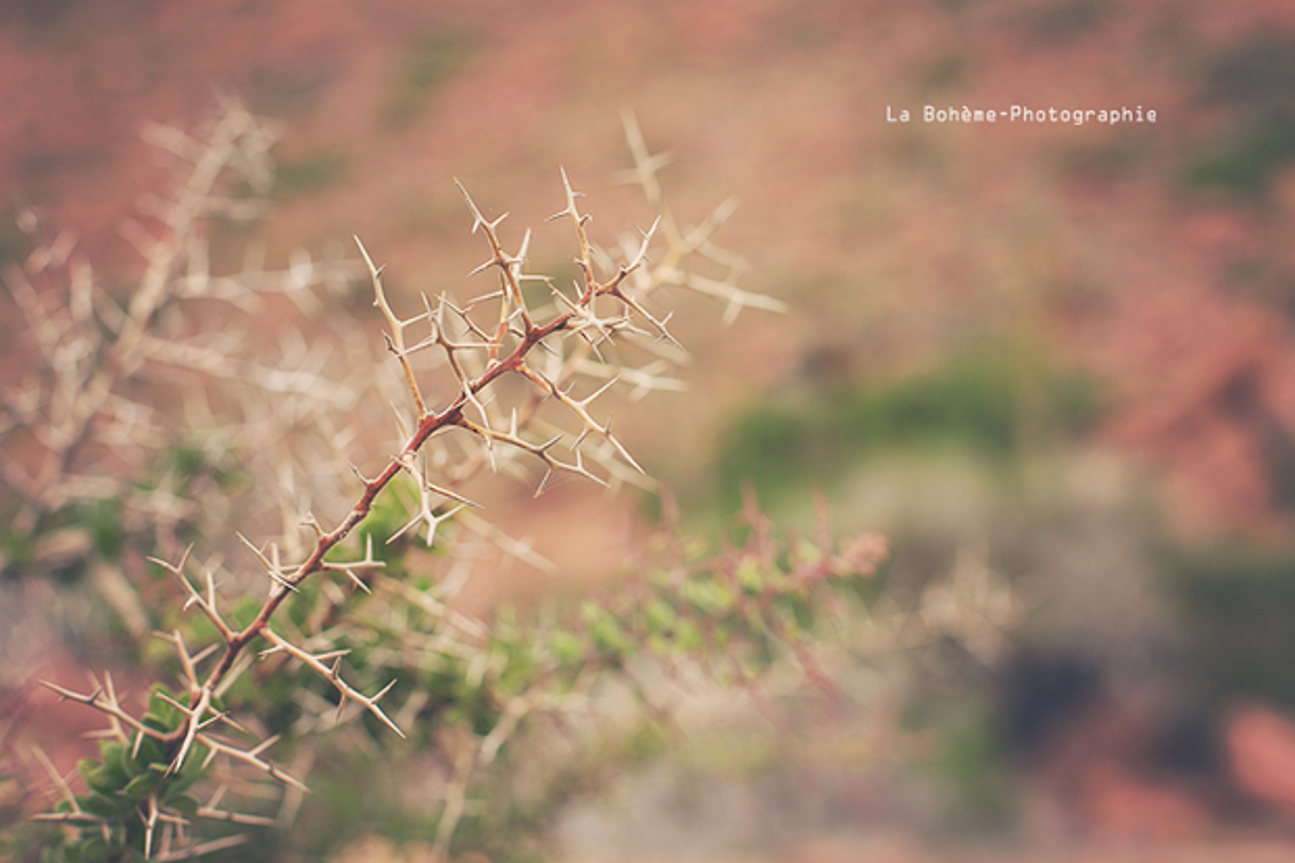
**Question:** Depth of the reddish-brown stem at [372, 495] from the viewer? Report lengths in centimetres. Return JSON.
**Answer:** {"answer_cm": 21.6}

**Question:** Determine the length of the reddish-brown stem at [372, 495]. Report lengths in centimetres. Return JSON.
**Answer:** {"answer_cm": 14.0}

